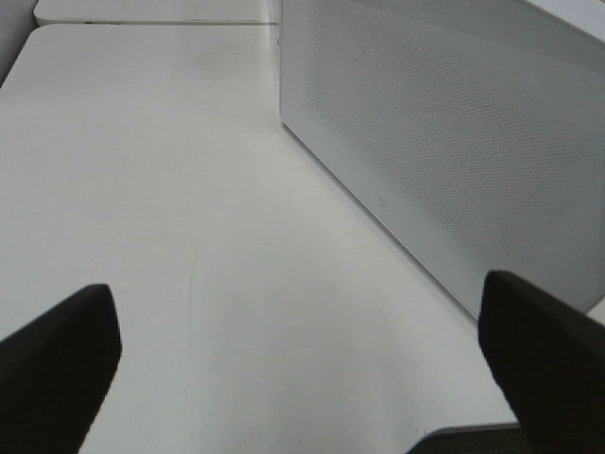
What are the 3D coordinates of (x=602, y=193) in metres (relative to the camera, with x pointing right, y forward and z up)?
(0.162, 0.252, 0.007)

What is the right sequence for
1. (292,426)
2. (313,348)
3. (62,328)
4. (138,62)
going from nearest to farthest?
(62,328), (292,426), (313,348), (138,62)

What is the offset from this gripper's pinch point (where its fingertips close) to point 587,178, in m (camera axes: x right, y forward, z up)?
(0.156, 0.135, 0.047)

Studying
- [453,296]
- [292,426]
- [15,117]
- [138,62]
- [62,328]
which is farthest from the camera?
[138,62]

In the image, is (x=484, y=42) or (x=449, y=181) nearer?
(x=484, y=42)

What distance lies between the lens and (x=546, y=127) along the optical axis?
0.265 metres

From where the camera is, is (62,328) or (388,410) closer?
(62,328)

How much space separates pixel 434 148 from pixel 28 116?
45.8 centimetres

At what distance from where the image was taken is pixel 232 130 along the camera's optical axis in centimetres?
54.0

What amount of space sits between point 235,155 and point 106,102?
0.182 metres

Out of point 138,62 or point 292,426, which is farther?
point 138,62

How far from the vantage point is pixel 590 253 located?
10.77 inches

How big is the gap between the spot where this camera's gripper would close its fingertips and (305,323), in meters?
0.272

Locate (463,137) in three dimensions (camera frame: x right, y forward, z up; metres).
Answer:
(0.111, 0.319, 0.047)

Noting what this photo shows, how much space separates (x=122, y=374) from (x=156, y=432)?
5.3 cm

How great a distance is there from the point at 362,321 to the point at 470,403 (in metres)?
0.098

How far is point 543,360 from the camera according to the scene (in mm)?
96

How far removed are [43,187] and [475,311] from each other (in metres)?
0.424

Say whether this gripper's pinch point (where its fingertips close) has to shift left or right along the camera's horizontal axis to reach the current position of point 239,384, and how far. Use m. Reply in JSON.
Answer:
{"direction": "left", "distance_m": 0.046}

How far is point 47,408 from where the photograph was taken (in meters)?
0.090

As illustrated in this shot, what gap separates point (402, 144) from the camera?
1.231 ft

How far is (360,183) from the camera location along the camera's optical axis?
0.453 m

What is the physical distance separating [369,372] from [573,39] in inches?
10.23

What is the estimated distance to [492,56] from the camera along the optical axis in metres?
0.275

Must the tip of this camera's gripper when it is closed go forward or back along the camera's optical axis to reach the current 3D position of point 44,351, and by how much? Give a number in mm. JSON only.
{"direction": "back", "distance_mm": 31}

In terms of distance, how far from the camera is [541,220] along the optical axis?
0.962 feet

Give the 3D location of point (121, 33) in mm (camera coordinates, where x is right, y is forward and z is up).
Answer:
(-253, 664, 244)
